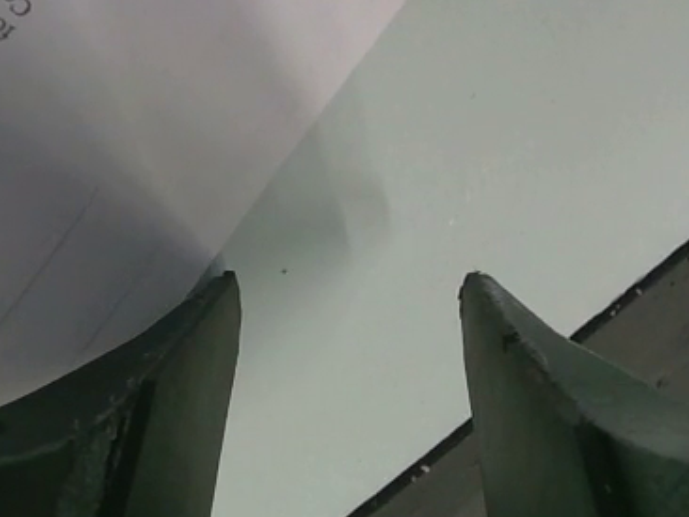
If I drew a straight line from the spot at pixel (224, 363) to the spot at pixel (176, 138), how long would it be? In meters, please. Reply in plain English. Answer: As the crow flies, the spot at pixel (224, 363) to the spot at pixel (176, 138) is 0.044 meters.
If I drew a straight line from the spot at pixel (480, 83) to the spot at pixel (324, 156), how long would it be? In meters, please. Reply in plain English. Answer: As the crow flies, the spot at pixel (480, 83) to the spot at pixel (324, 156) is 0.044 meters.
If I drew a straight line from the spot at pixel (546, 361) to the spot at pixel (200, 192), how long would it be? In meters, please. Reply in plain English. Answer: As the crow flies, the spot at pixel (546, 361) to the spot at pixel (200, 192) is 0.072 meters.
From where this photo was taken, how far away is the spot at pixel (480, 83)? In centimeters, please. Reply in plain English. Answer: The z-distance from the camera to the spot at pixel (480, 83) is 16.9 centimeters.
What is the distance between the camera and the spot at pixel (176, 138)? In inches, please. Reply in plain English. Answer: The spot at pixel (176, 138) has a depth from the camera of 5.1 inches.
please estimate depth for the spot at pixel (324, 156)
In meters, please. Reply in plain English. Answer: The spot at pixel (324, 156) sits 0.152 meters from the camera.
